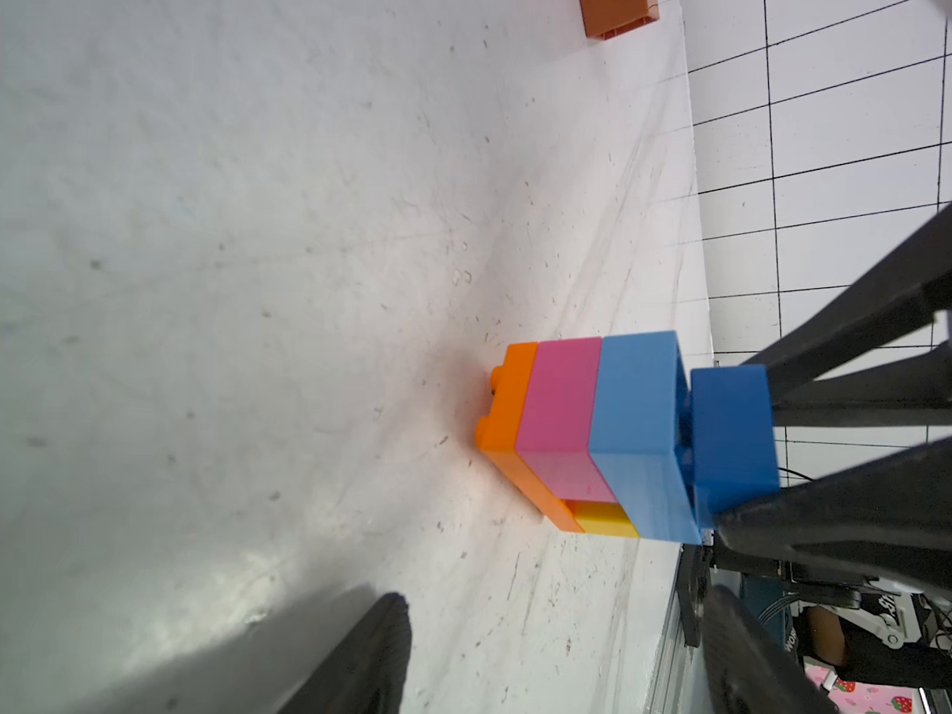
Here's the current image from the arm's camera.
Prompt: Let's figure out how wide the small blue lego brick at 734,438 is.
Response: The physical width of the small blue lego brick at 734,438 comes out to 1.9 centimetres.

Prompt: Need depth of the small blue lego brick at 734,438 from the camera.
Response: Judging by eye, the small blue lego brick at 734,438 is 11.2 centimetres from the camera.

